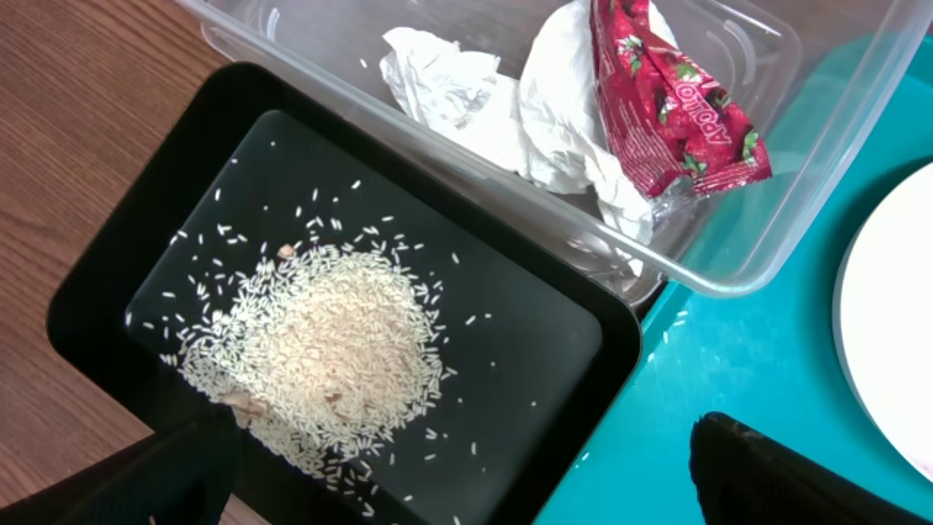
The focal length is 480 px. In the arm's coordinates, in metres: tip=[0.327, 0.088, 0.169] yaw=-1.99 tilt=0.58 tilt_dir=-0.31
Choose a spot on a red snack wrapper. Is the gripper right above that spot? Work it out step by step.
Red snack wrapper: pixel (681, 133)
Where the gripper would land: (487, 362)
Gap right in the image ≈ 0.088 m
Gap up in the image ≈ 0.106 m
Image right, in the arm's axes = (cos(yaw), sin(yaw)) = (cos(-1.99), sin(-1.99)) = (-0.407, -0.913)
Image up, in the arm's axes = (-sin(yaw), cos(yaw)) = (0.913, -0.407)
Move = gap right · image right + gap up · image up = 0.088 · (-0.407, -0.913) + 0.106 · (0.913, -0.407) = (0.061, -0.123) m
Goal = tip + move = (0.327, 0.088) + (0.061, -0.123) = (0.388, -0.035) m
Length of the move = √(0.061² + (-0.123)²) = 0.137 m
Lined up (within 0.02 m)? 0.137 ≥ 0.02, so no
